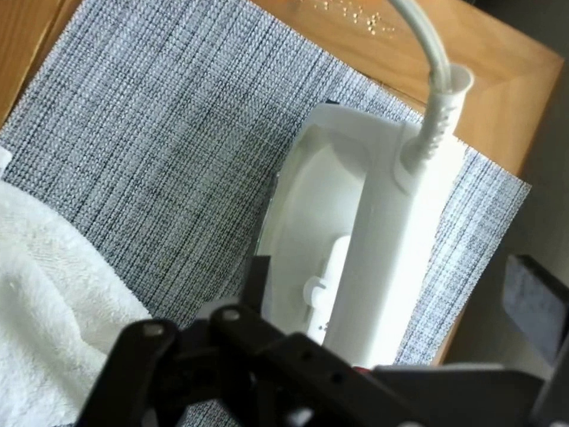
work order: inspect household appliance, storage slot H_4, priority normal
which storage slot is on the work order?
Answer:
the storage slot is H_4.
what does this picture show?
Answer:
it's a view from above of a white iron-like appliance resting on a woven mat, with a white towel beside it and a black gripper in front.
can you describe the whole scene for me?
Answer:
a white appliance that looks like a clothes iron or steamer, with a thick cord coming out of its handle, sits on a woven grey-blue mat on a wooden surface. a fluffy white towel lies off to the left. black gripper parts show along the bottom and right edges.
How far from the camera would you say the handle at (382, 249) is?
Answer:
roughly 17.1 cm
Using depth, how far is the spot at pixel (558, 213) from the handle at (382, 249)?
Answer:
roughly 22.0 cm
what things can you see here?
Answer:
there's a white corded appliance, a woven mat, a white towel, a wooden surface and some black gripper parts.
